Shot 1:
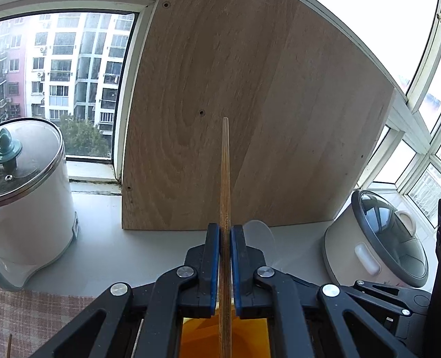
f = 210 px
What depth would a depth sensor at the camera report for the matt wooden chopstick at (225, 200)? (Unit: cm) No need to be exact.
13 cm
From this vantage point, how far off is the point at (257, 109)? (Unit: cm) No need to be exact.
28 cm
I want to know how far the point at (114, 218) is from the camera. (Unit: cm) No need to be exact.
33 cm
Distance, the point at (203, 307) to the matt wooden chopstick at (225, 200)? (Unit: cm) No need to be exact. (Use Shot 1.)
8 cm
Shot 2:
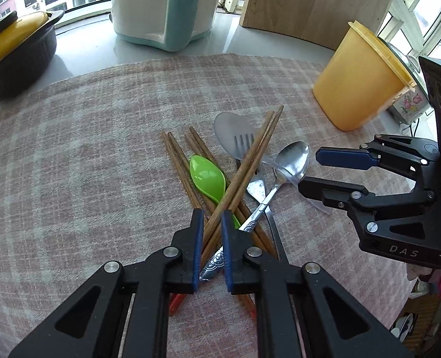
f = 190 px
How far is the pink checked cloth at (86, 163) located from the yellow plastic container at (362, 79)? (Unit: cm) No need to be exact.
32 cm
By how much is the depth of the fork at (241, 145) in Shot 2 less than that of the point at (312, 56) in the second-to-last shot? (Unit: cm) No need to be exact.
9 cm
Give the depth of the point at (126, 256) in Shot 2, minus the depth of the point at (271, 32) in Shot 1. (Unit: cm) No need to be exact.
-10 cm
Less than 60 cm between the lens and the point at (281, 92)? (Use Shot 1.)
yes
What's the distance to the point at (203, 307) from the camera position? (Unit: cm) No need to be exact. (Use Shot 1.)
7 cm
